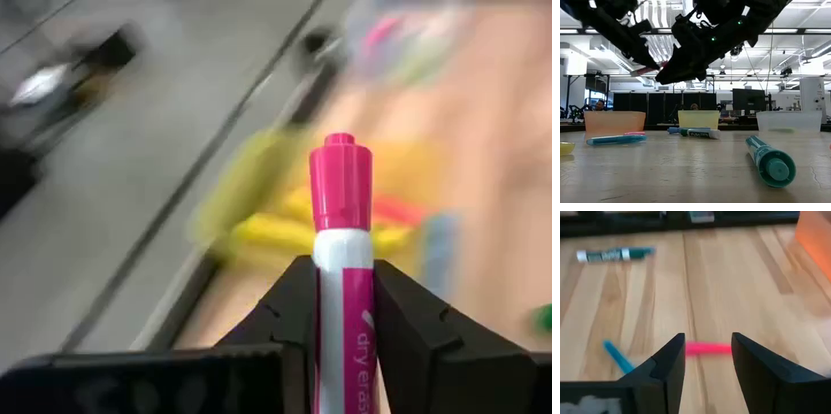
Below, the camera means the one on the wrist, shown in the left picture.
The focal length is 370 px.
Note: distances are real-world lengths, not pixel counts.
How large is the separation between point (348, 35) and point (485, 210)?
27.6 centimetres

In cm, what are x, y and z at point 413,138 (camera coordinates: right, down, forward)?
(14.6, -7.3, 38.3)

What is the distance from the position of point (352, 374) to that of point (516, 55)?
1.505 ft

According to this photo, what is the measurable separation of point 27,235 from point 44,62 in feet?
6.115

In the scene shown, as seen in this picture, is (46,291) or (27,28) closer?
(46,291)

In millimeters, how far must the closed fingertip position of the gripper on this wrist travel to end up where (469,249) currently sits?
229

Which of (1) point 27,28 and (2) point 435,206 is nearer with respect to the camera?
(2) point 435,206

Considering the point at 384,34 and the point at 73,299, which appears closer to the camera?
the point at 384,34

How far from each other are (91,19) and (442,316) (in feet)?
14.413

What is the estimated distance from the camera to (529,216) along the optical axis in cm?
28.7

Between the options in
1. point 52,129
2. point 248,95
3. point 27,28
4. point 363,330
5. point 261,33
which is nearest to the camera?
point 363,330

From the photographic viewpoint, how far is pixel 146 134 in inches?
87.60

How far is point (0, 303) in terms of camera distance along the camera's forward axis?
1.783 metres

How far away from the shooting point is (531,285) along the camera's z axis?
0.256 meters

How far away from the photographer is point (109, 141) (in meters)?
2.323

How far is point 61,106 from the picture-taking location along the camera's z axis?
9.177ft

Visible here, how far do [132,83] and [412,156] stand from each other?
2.744m

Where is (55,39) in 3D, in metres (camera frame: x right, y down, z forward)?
(-1.926, -1.474, 3.478)

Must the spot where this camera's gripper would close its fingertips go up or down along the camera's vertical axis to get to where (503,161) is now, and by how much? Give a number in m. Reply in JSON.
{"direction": "up", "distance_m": 0.063}

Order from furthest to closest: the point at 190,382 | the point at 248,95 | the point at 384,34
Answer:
the point at 248,95, the point at 384,34, the point at 190,382

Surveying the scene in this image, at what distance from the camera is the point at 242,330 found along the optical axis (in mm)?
67

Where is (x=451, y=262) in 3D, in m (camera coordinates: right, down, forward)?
(0.143, 0.045, 0.290)

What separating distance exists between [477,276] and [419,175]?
0.317 feet

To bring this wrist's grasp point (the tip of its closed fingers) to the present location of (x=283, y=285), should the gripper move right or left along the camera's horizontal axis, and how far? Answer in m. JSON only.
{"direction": "left", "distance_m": 0.019}

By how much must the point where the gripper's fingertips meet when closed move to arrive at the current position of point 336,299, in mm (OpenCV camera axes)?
(-7, 2, -19)

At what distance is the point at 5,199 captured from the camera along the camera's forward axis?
2255mm

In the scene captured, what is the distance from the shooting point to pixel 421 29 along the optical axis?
45.2 centimetres
